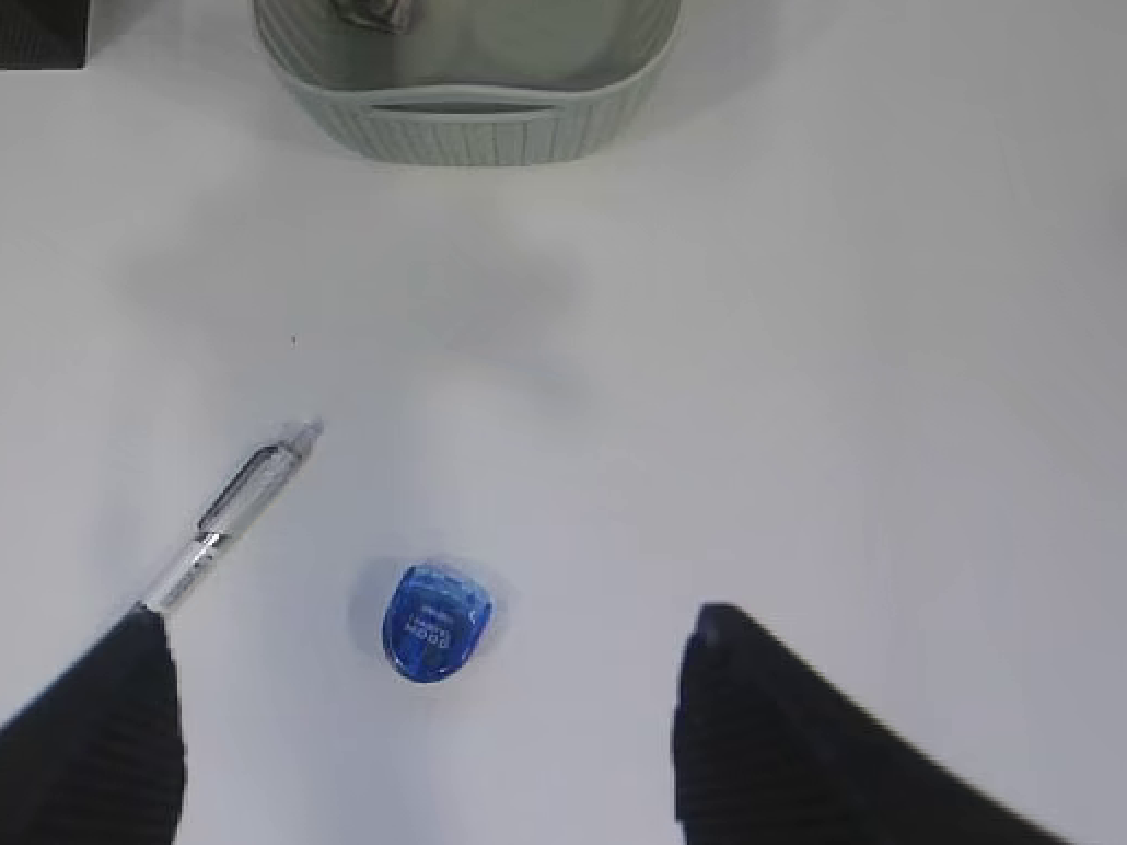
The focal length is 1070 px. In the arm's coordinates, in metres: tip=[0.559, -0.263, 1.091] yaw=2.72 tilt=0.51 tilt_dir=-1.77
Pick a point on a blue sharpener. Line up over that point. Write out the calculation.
Blue sharpener: pixel (436, 622)
Spot straight below the gripper: (499, 533)
Error right in the image ≈ -0.024 m
Error up in the image ≈ -0.033 m
Image right, in the arm's axes = (cos(yaw), sin(yaw)) = (cos(2.72), sin(2.72)) = (-0.912, 0.409)
Image up, in the arm's axes = (-sin(yaw), cos(yaw)) = (-0.409, -0.912)
Move = error right * image right + error up * image up = -0.024 * (-0.912, 0.409) + (-0.033) * (-0.409, -0.912) = (0.035, 0.020) m
Target = tip + move = (0.559, -0.263) + (0.035, 0.020) = (0.594, -0.243) m
Distance to move = sqrt(0.035^2 + 0.020^2) = 0.040 m
Lined up before moving (within 0.02 m)? 0.040 >= 0.02, so no
